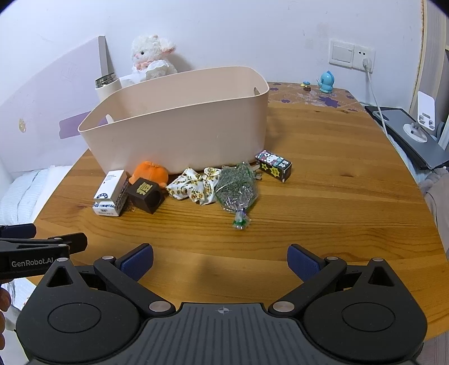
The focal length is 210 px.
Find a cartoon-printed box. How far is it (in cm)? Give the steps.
Position in the image: (275, 165)
Endpoints: (257, 154), (290, 174)
Span in the image = √((290 − 257)² + (174 − 154)²) = 39 px
True span ≈ 5.7 cm
Distance = focal length × true span ÷ span in the image = 210 × 5.7 ÷ 39 = 30.7 cm
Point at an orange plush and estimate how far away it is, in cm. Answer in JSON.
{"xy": [155, 173], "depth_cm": 28.8}
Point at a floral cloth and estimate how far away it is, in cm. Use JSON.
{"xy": [194, 185], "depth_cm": 26.9}
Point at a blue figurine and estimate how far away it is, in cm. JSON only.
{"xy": [328, 79], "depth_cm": 50.0}
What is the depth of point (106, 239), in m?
0.258
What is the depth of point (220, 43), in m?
0.546
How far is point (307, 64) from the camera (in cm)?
54.8
